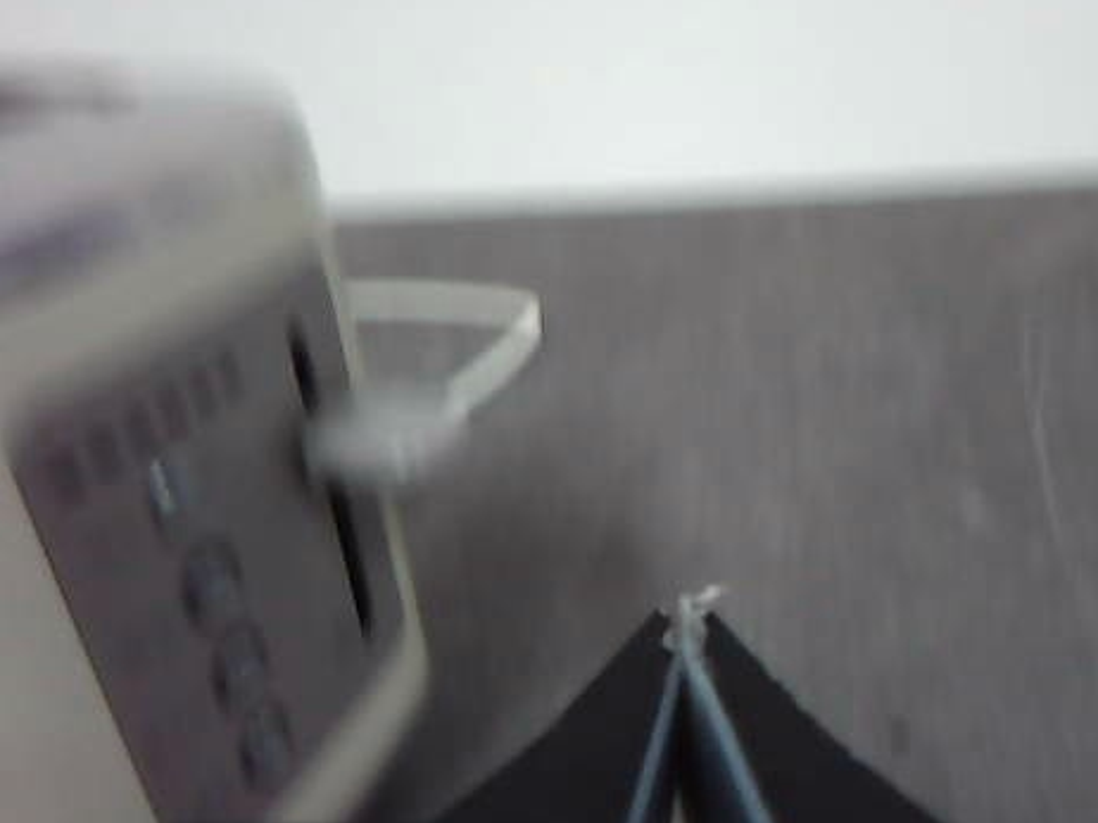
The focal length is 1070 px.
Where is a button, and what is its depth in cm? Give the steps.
Location: (262, 736)
Opposite edges: (266, 702), (266, 790)
Apparent size = 790 - 702 = 88 px
Actual size ≈ 1.8 cm
Depth = focal length * actual size / apparent size = 1070 * 1.8 / 88 = 21.9 cm
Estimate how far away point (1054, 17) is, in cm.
71.2
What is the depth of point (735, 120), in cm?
74.2
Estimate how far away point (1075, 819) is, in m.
0.274
